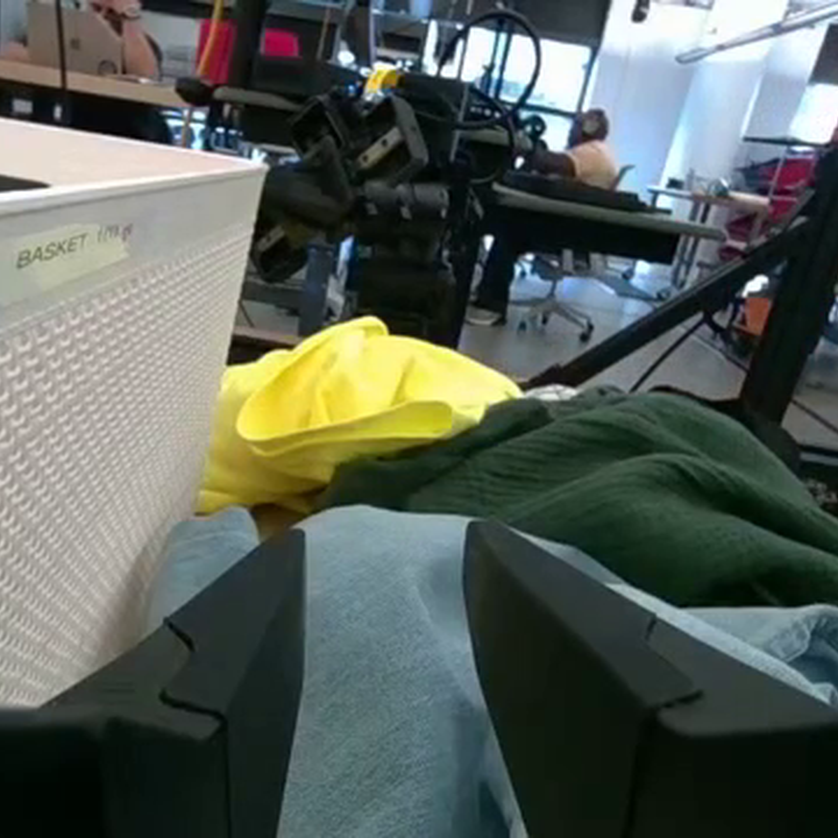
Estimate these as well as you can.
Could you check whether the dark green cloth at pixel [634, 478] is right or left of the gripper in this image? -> right
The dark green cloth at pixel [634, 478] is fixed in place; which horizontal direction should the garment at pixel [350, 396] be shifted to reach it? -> right
